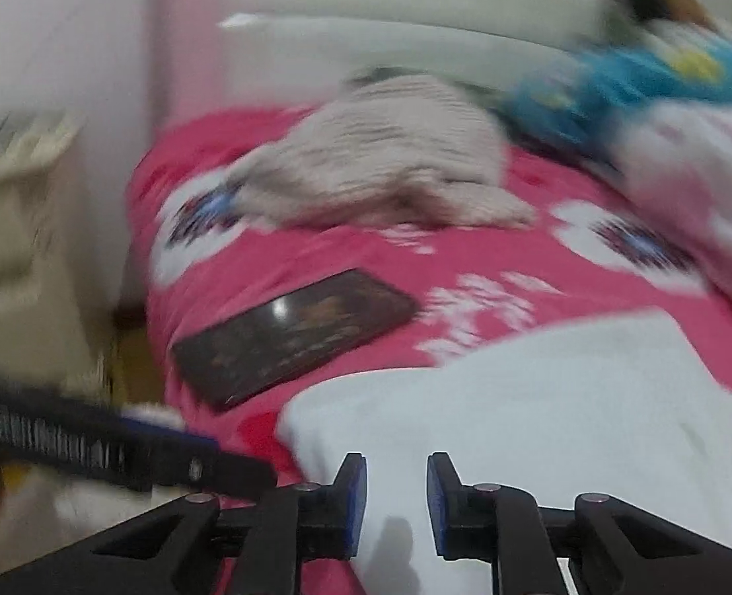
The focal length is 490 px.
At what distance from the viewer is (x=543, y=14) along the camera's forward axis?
0.991 meters

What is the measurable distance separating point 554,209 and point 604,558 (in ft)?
1.847

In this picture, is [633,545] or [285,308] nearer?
[633,545]

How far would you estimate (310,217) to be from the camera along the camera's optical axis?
1.405 ft

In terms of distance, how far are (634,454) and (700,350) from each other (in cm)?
18.6

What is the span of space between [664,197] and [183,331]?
528 millimetres

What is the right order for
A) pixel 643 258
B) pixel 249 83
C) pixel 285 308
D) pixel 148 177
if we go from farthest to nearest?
pixel 249 83 → pixel 148 177 → pixel 643 258 → pixel 285 308

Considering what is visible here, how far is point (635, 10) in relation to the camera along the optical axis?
89.4cm

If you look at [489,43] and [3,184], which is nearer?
[3,184]

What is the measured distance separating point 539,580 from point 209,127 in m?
0.811

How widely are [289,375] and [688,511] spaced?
220mm

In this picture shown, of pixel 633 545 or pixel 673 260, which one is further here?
pixel 673 260

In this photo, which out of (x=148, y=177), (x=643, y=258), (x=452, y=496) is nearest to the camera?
(x=452, y=496)

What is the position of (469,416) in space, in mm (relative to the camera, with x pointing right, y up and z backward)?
(49, -56, -225)

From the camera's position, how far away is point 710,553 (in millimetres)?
54

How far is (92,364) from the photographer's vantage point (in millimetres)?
661

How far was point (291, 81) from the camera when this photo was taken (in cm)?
86.6

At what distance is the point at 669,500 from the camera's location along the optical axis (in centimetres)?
18.5

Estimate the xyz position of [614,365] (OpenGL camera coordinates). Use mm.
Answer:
(147, -38, -262)

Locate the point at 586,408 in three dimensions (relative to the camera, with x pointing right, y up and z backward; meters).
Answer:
(0.114, -0.056, -0.233)

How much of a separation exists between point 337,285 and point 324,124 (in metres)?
0.304

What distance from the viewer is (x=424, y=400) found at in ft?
0.762

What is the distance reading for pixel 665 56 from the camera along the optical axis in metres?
0.620
